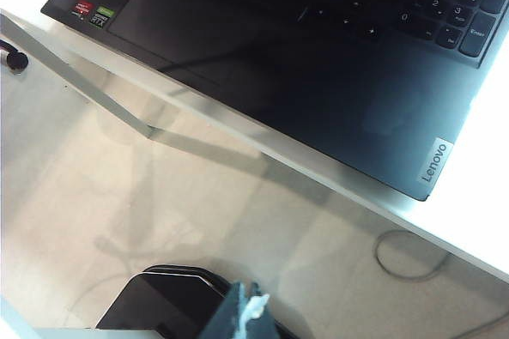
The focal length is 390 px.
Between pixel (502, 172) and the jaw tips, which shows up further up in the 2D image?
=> In the 2D image, pixel (502, 172) appears further up.
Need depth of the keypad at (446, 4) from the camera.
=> The depth is 11.0 in.
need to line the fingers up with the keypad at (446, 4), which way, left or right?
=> right
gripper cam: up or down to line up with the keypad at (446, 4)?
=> Shift up.
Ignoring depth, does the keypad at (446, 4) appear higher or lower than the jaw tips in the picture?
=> The keypad at (446, 4) is higher in the picture.
